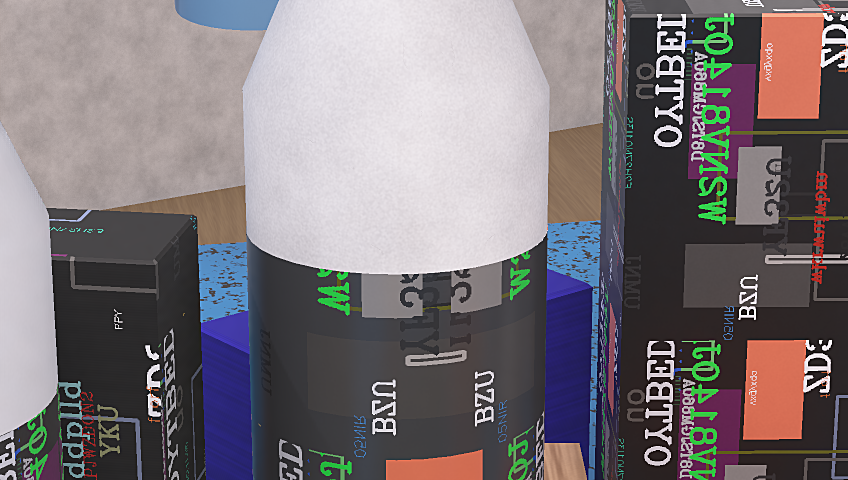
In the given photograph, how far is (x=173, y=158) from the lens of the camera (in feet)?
13.045

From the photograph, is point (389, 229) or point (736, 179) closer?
point (389, 229)

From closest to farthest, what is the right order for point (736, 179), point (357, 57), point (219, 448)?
point (357, 57) < point (736, 179) < point (219, 448)

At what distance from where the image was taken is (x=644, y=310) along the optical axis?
628 mm

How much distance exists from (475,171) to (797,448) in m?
0.165

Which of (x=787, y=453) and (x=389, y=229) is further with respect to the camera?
(x=787, y=453)

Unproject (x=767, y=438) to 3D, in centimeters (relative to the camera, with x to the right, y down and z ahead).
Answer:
(9.8, 5.7, 64.0)

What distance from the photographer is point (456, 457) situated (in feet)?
1.801

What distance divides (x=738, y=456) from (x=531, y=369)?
0.353 feet

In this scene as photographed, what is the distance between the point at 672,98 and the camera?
0.610m

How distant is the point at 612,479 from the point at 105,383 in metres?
0.186

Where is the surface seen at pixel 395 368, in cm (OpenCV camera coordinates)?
(-0.7, 3.1, 53.8)

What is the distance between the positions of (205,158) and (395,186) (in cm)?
351.0

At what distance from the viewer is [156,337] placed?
1.723ft

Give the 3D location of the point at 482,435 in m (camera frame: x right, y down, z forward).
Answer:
(0.014, 0.048, 0.551)

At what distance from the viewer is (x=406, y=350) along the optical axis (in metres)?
0.537

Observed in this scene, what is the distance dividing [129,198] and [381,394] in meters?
3.448

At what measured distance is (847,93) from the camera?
0.610 metres

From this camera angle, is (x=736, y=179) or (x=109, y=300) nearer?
(x=109, y=300)

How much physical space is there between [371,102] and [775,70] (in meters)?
0.138

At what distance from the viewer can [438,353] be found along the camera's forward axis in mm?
539

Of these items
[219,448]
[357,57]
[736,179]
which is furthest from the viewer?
[219,448]

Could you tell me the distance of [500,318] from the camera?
0.545 metres
